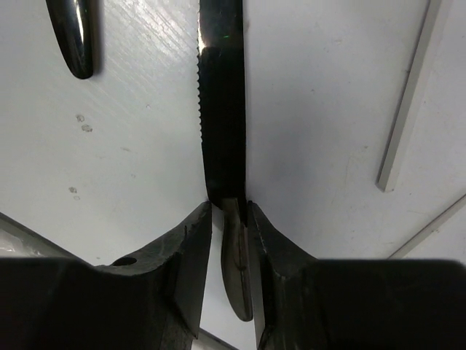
Q1. am I lined up on the black serrated knife at <222, 98> to within 20 millimeters
Reply YES or NO.
A1. NO

Q2. Do you need to move left to be aligned with the white stick at <410, 111>? Reply YES or NO.
A2. NO

Q3. Along the approach axis only, how far from the fingertips to the white stick at <410, 111>?
A3. 11 millimeters

Q4. If the end effector travels 30 millimeters straight along where it's pointed, does it stop short of the black serrated knife at <222, 98>? Reply YES or NO.
A4. NO

